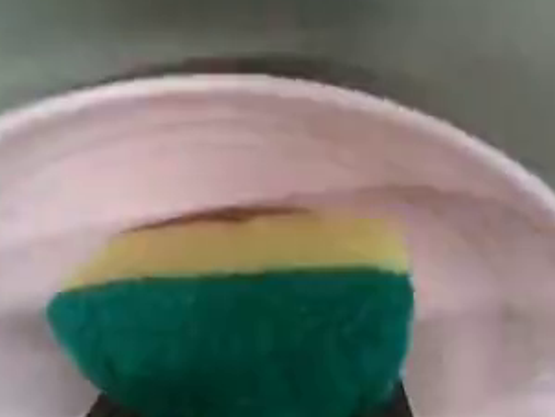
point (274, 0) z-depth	14.4 centimetres
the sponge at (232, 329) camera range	12.6 centimetres
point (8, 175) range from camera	14.7 centimetres
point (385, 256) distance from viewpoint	12.8 centimetres
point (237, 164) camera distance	15.3 centimetres
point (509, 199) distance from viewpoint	14.4 centimetres
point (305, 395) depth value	12.7 centimetres
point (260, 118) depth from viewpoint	14.2 centimetres
